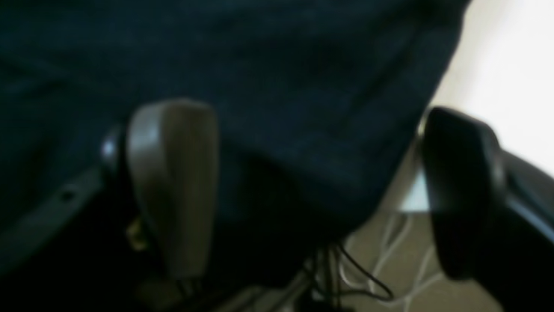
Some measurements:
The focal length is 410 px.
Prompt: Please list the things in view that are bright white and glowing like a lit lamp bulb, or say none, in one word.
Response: None

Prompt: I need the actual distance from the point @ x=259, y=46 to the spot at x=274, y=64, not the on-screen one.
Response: It comes to 0.7 cm.

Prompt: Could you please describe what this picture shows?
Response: It is a blurry close-up of dark navy fabric between two dark gripper fingers, with a bright white surface on the right and some thin cords or wires near the bottom.

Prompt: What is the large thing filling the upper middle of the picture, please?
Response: It is a piece of dark navy or black fabric.

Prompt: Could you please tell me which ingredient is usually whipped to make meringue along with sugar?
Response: Egg whites

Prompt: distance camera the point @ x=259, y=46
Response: 11.7 cm from the camera.

